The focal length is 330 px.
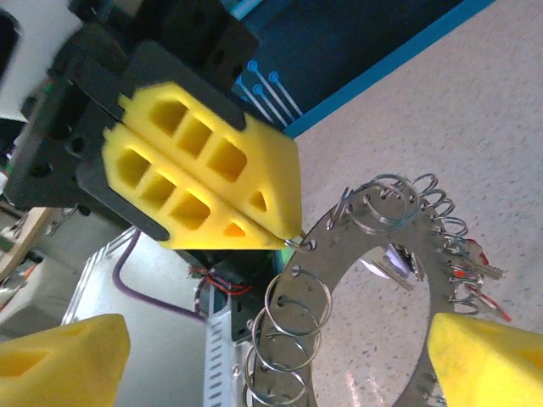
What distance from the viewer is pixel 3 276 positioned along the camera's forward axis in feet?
4.663

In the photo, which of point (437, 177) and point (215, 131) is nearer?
point (215, 131)

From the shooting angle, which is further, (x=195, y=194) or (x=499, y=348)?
(x=195, y=194)

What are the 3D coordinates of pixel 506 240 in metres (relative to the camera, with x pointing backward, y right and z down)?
(-0.280, 0.199, 0.029)

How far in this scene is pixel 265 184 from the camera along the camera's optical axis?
0.321ft

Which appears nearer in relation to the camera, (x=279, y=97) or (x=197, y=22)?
(x=197, y=22)

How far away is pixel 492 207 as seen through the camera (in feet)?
0.999

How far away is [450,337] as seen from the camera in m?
0.084

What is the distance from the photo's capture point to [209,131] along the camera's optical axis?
10.3 cm

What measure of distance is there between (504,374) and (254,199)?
72mm

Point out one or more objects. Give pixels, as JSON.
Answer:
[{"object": "keyring", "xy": [339, 254]}]

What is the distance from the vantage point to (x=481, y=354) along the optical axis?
0.235 feet

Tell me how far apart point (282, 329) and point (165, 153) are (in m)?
0.077

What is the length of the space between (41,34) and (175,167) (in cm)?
7.1

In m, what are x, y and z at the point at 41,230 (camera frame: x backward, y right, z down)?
(-1.564, -1.102, 0.111)

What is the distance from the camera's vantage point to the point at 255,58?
58.8cm

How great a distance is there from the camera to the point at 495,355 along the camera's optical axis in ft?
0.221
